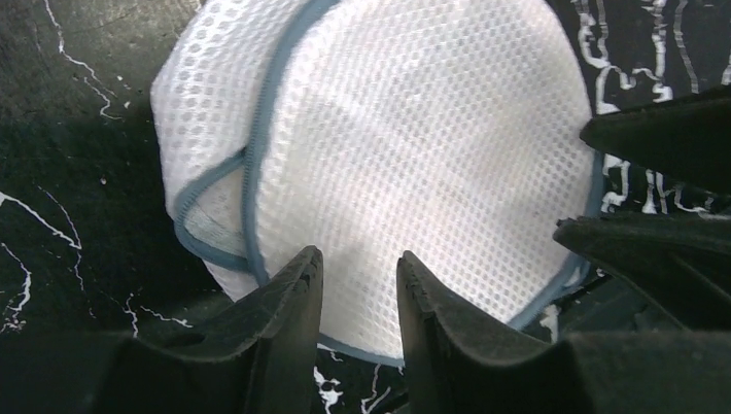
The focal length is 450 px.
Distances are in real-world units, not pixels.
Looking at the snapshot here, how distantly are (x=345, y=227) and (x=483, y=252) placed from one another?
6.9 cm

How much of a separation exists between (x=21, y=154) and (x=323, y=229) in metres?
0.106

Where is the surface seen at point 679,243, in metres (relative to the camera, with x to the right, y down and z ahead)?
(0.099, 0.012, 0.140)

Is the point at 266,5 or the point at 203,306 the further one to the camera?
the point at 203,306

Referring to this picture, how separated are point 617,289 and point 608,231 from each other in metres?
0.192

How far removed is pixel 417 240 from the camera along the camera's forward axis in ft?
0.606

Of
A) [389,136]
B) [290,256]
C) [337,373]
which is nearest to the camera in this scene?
[290,256]

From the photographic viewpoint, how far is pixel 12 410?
30mm

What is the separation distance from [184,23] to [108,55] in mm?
28

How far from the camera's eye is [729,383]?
0.103 feet

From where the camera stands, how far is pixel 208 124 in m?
0.122

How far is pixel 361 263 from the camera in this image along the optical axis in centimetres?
17.0

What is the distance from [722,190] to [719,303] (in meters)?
0.063

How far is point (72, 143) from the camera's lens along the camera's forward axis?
155 mm

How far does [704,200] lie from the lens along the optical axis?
32.5 cm

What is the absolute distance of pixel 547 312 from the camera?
0.287 metres

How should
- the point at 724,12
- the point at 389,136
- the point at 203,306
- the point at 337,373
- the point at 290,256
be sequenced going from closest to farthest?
1. the point at 290,256
2. the point at 389,136
3. the point at 203,306
4. the point at 337,373
5. the point at 724,12

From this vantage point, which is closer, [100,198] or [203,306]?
[100,198]

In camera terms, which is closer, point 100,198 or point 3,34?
point 3,34

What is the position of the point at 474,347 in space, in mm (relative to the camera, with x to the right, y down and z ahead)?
(17, 22, 70)

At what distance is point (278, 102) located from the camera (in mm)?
133

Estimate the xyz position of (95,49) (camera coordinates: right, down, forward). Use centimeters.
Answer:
(-9.3, -5.4, 15.1)

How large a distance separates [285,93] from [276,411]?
9.1cm
